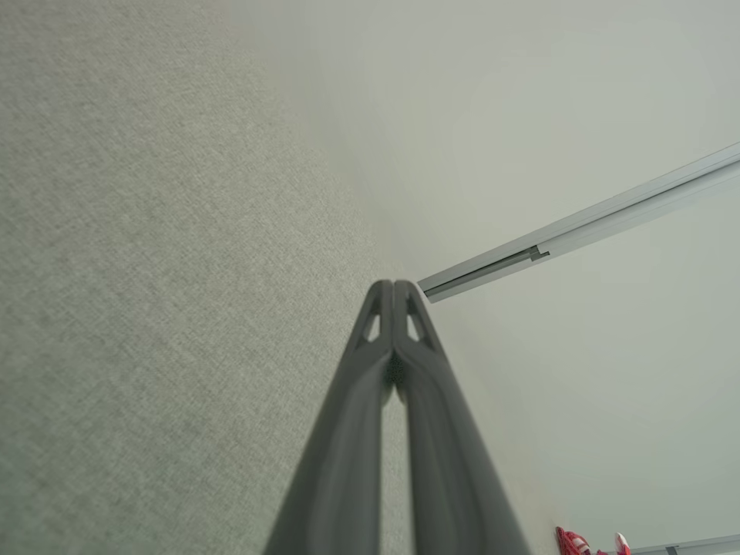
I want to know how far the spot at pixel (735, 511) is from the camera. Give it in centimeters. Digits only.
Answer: 90.0
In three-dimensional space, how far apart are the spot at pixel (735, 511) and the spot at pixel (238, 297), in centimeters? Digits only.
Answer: 139.9
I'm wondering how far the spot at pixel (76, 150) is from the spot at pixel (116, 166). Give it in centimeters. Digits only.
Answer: 1.6
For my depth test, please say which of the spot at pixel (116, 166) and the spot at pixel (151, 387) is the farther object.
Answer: spot at pixel (116, 166)
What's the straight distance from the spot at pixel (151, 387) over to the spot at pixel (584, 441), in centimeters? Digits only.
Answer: 103.3
